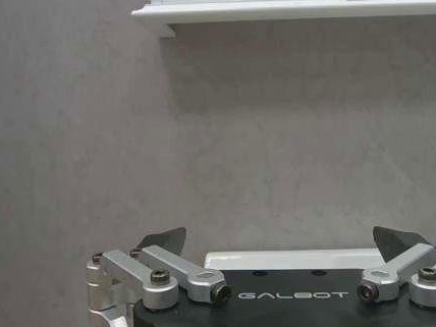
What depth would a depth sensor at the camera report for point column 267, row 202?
Along the camera's viewing axis, point column 267, row 202 is 646 millimetres out.
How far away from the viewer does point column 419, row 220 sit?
Point column 419, row 220 has a depth from the camera of 616 millimetres.
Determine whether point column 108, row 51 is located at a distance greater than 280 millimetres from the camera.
yes
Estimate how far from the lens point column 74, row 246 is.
The camera is separated from point column 74, row 246 by 704 millimetres.
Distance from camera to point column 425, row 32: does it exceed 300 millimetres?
yes
